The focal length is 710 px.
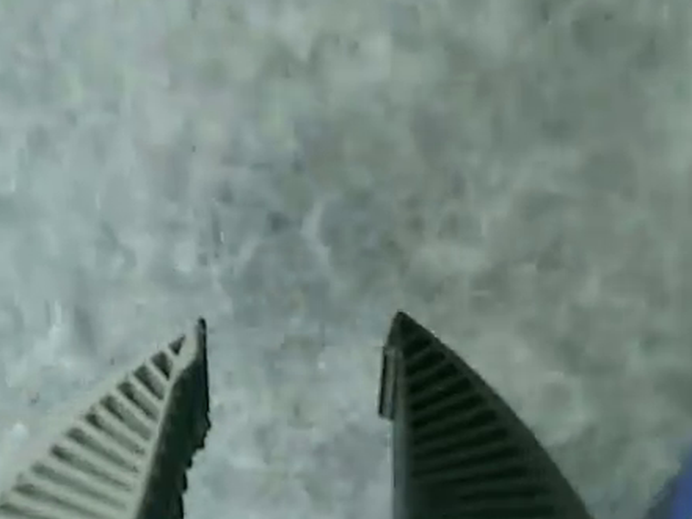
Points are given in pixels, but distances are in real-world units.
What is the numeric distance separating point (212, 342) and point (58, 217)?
0.125 feet

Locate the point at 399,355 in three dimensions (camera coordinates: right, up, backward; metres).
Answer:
(0.009, -0.016, -0.118)

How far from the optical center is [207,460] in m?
0.144

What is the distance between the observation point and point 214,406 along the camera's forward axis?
141 mm

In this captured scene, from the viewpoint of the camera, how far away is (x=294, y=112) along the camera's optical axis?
12.9cm

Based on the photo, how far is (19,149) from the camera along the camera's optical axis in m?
0.127

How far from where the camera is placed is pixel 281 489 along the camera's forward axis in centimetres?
14.7

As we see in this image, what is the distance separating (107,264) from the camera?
5.25 inches

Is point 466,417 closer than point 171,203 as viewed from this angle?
Yes

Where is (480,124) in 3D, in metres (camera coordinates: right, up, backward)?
(0.024, 0.025, -0.132)

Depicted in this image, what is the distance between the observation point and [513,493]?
0.295ft

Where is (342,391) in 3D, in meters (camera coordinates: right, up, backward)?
(-0.001, -0.027, -0.143)

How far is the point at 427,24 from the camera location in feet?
0.415

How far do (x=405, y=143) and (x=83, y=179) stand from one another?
0.060 meters

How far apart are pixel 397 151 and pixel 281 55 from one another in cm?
2.7

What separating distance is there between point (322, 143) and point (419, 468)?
0.205 ft

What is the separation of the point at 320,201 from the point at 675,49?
0.068 metres

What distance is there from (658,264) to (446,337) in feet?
0.139

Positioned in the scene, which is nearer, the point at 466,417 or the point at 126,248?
the point at 466,417

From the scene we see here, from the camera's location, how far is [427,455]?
97 mm

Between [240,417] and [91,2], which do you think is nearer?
[91,2]
